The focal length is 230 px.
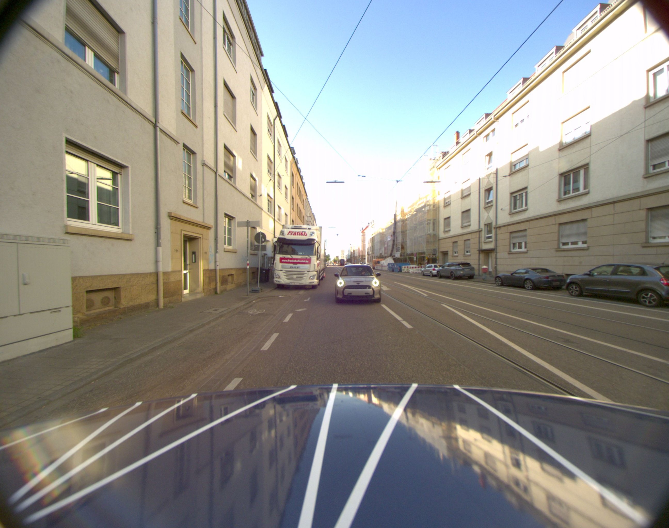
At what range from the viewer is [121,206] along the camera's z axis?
5.94m

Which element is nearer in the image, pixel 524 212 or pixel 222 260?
pixel 222 260

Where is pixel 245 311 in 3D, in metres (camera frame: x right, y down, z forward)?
(-3.12, 1.53, 8.10)

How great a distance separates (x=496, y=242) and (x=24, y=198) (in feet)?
85.5

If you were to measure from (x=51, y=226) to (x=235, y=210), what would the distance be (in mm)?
8603

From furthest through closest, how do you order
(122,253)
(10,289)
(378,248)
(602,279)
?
1. (378,248)
2. (602,279)
3. (122,253)
4. (10,289)

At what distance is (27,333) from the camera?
3584 millimetres

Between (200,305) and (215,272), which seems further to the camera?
(215,272)

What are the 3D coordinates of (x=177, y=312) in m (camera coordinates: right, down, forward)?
(-4.84, 1.41, 7.18)

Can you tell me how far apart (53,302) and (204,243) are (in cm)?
597

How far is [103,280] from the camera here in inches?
212

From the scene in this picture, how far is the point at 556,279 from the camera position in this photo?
40.6ft

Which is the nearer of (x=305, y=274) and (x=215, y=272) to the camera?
(x=215, y=272)

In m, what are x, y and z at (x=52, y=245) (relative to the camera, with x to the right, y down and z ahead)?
(-5.30, -0.40, 4.39)

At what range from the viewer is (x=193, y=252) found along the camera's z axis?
30.6ft

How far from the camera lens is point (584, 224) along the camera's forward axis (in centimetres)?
1392

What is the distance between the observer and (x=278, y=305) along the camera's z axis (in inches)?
357

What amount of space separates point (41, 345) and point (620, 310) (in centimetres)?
1523

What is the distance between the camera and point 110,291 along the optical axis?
216 inches

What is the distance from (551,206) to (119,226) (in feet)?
73.8

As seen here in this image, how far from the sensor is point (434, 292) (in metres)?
12.4

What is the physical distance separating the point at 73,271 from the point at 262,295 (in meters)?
6.92

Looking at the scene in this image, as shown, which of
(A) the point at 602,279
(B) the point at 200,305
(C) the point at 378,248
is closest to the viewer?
(B) the point at 200,305
